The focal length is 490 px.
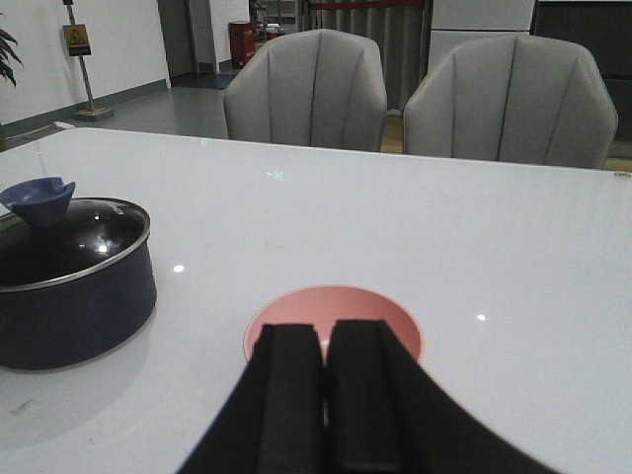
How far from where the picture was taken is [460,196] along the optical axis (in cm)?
74.3

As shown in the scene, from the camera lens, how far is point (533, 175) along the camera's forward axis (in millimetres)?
809

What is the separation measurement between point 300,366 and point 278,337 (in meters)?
0.012

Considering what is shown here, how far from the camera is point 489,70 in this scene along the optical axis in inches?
49.19

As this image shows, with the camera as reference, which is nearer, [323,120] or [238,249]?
[238,249]

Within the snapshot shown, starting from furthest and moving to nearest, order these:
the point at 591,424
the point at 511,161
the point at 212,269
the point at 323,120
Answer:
the point at 323,120 > the point at 511,161 > the point at 212,269 > the point at 591,424

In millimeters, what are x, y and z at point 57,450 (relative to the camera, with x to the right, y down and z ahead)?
(-183, 161, 351)

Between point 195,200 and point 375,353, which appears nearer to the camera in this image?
point 375,353

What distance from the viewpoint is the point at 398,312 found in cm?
39.6

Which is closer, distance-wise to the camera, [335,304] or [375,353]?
[375,353]

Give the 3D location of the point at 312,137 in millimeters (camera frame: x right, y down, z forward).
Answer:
(-2, -268, 1482)

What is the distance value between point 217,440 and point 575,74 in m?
1.306

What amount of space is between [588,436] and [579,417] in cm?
1.8

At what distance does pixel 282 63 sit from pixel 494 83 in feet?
1.944

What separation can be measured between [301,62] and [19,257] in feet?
3.808

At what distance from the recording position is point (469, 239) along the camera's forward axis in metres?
0.619

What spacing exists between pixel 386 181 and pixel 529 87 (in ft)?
2.119

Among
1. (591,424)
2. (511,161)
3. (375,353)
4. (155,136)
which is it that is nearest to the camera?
(375,353)

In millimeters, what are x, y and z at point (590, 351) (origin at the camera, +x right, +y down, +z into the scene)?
(244, 111, 433)

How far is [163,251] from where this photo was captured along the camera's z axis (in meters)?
0.607

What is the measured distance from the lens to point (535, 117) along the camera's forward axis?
121.6 centimetres

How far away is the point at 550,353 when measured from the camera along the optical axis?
17.02 inches

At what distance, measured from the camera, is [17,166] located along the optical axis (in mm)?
905
